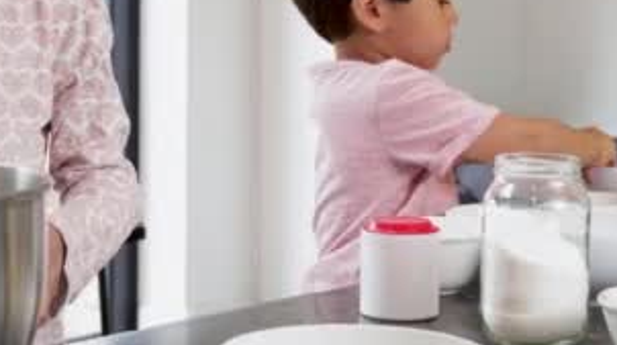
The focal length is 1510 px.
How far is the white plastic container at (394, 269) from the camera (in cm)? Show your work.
Endpoints: (400, 217), (400, 322)
Actual size ≈ 8.0 cm
Apparent size = 322 − 217 = 105 px
Depth = focal length × actual size ÷ apparent size = 1510 × 8.0 ÷ 105 = 115.0 cm
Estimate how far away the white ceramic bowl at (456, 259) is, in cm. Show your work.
Endpoints: (449, 213), (457, 292)
Actual size ≈ 6.5 cm
Apparent size = √((457 − 449)² + (292 − 213)²) = 79 px
Depth = focal length × actual size ÷ apparent size = 1510 × 6.5 ÷ 79 = 124.2 cm
